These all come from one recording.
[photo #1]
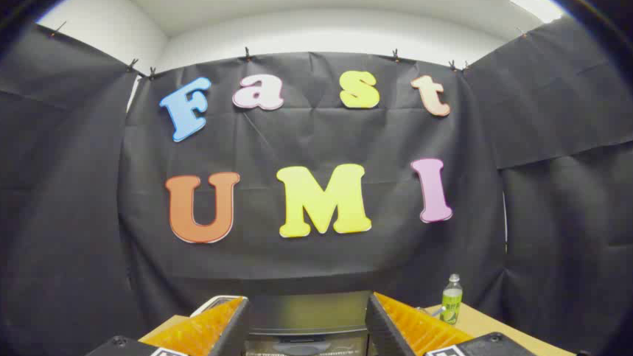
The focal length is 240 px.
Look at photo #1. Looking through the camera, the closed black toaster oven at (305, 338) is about 333 mm away.
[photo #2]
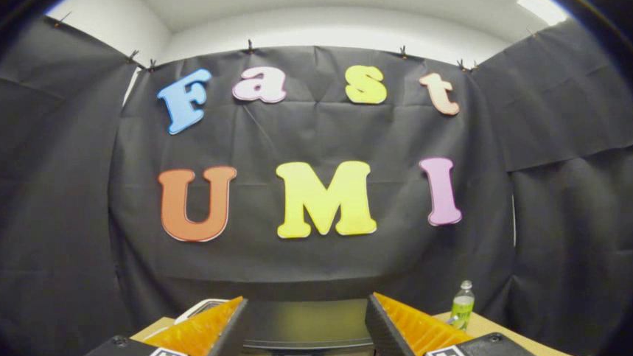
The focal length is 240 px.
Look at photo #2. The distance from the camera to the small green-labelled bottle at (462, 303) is 443 mm.
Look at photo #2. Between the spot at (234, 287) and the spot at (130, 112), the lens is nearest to the spot at (234, 287).
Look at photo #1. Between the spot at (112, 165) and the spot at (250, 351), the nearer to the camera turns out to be the spot at (250, 351).
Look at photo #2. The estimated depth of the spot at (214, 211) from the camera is 782 mm.
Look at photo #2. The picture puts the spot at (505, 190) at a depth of 903 mm.
